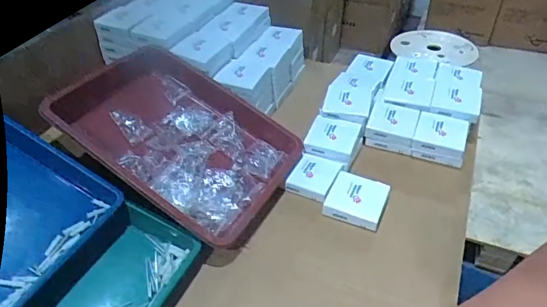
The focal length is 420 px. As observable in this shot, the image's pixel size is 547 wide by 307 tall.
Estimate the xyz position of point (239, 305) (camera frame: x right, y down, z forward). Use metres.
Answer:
(-0.044, 0.196, 0.544)

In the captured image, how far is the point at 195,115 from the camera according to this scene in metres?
0.73

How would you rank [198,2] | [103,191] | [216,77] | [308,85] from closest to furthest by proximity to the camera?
[103,191]
[216,77]
[198,2]
[308,85]

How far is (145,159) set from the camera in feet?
2.10

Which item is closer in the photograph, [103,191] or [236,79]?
[103,191]

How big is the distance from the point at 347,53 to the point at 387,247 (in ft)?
6.09

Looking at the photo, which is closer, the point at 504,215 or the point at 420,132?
the point at 420,132

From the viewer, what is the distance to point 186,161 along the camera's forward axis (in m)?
0.66

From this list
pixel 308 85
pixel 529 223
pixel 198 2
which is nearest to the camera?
pixel 198 2

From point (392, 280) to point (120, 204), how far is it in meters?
0.39

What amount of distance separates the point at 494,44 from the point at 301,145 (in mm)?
2141

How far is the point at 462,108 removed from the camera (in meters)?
0.79

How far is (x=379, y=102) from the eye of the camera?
797mm

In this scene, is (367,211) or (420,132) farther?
(420,132)

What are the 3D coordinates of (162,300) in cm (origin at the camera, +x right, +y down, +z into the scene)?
(-14.2, 18.9, 54.3)

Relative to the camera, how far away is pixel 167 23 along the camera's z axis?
789 mm

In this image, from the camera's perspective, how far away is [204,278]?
22.56 inches

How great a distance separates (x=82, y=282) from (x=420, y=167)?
563mm

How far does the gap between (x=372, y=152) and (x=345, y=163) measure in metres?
0.08

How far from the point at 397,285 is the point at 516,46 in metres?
2.41

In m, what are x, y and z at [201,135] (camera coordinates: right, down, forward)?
(-0.121, -0.030, 0.709)

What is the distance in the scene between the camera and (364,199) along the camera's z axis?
2.133 feet

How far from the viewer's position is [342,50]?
7.891 feet
